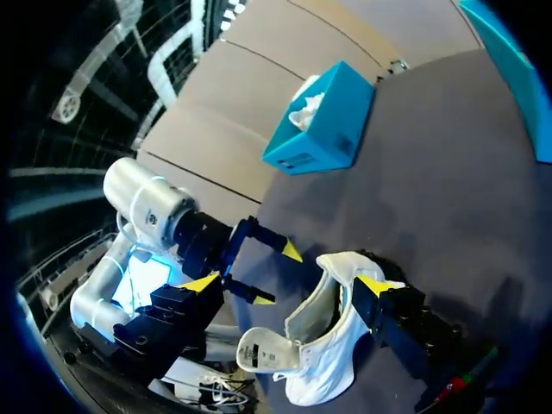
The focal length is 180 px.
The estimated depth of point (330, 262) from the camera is 18.4 cm.
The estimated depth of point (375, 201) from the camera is 30.6 cm.
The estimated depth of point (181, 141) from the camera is 137.0 cm.
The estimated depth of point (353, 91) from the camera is 38.8 cm.
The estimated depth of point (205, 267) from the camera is 19.0 cm.
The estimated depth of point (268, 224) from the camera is 72.9 cm.
